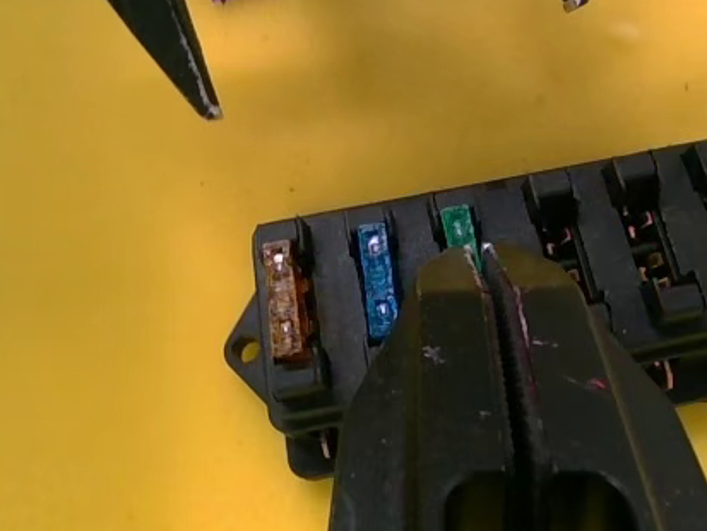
Prompt: How do the point at (x=569, y=338) and the point at (x=98, y=497) compare, which is closer to the camera?
Response: the point at (x=569, y=338)

Prompt: distance from the point at (x=149, y=304) to the point at (x=271, y=187)?
Response: 3.7 cm

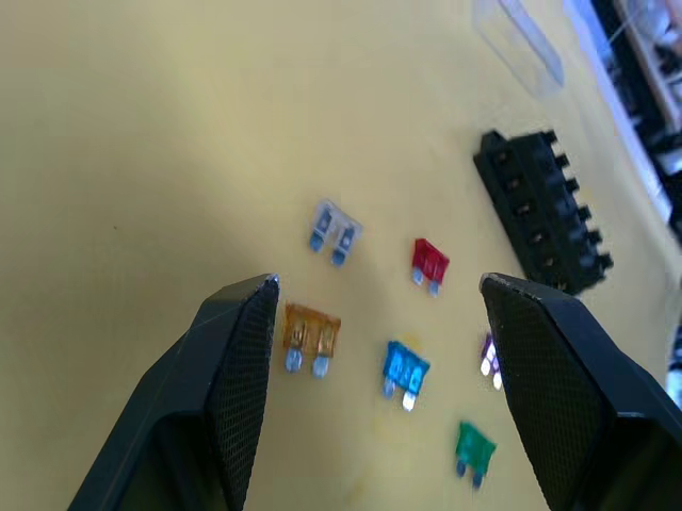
Prompt: How do the point at (x=391, y=305) and the point at (x=301, y=307) compare, which is closer to the camera?
Response: the point at (x=301, y=307)

Prompt: distance from the point at (x=566, y=413) to the point at (x=388, y=296)?
Response: 9.3 cm

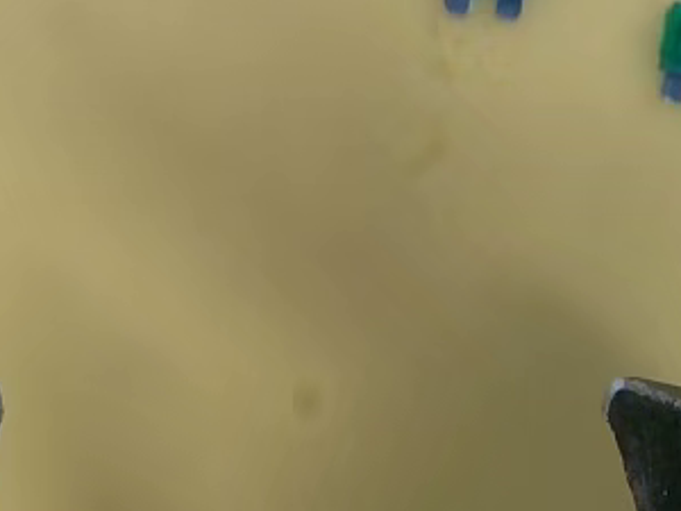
Prompt: How do the point at (x=416, y=119) and the point at (x=328, y=430) compare, which is closer to the camera?
Response: the point at (x=328, y=430)

Prompt: distance from the point at (x=416, y=119) to the point at (x=632, y=391)?
Response: 9.0 cm

